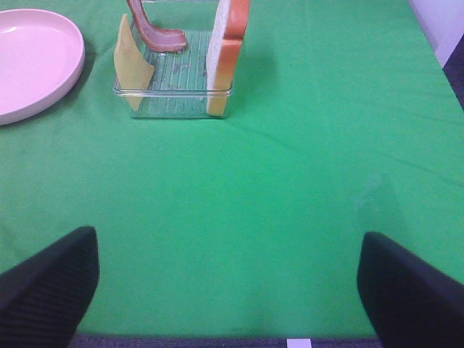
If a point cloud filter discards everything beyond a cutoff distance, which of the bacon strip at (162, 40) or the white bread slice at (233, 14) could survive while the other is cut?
the white bread slice
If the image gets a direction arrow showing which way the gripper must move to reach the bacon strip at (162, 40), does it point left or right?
left
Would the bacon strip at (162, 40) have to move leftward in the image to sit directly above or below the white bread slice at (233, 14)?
no
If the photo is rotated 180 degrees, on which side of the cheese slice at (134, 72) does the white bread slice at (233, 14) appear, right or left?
left
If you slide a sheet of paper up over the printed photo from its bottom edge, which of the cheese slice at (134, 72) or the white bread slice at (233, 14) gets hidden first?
the cheese slice
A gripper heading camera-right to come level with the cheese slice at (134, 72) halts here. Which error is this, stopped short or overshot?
overshot
